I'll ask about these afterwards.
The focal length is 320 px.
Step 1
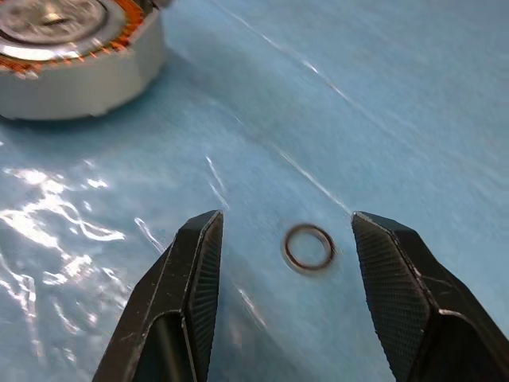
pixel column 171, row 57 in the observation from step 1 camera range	19.7 cm
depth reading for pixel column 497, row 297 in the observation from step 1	13.0 cm
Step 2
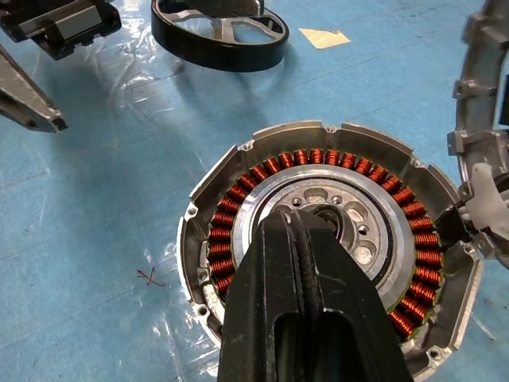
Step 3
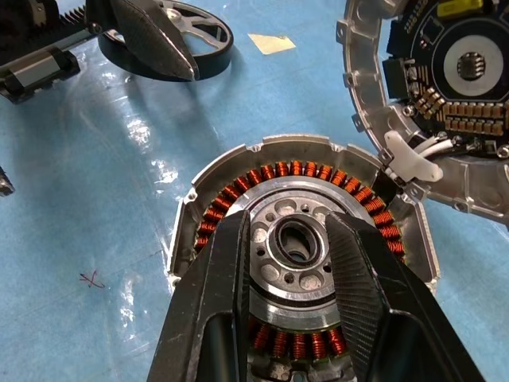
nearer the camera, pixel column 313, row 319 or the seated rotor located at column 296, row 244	pixel column 313, row 319
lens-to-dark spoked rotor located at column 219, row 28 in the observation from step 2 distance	22.0 cm
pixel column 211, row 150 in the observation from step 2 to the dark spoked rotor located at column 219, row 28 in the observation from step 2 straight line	9.7 cm
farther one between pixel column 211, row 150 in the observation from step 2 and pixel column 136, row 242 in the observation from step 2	pixel column 211, row 150 in the observation from step 2
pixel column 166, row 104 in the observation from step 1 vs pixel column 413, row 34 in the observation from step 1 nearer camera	pixel column 166, row 104 in the observation from step 1
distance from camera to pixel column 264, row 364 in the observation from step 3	9.2 cm
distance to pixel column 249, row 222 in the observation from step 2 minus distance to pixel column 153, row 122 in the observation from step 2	-8.9 cm
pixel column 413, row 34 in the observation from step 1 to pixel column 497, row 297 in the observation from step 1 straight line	21.0 cm
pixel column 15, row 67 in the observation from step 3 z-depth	13.0 cm
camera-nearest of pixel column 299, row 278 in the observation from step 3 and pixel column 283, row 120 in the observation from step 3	pixel column 299, row 278 in the observation from step 3
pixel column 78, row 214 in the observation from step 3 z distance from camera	16.3 cm
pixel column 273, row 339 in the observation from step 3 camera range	9.5 cm
